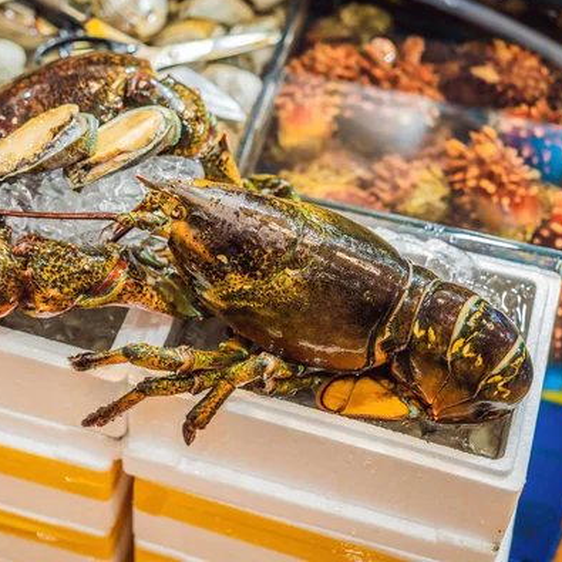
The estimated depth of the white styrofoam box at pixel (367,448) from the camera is 107.1 centimetres.
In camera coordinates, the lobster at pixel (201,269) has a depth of 108.0 centimetres.
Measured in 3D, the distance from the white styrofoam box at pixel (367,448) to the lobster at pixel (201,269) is 17.1 centimetres.
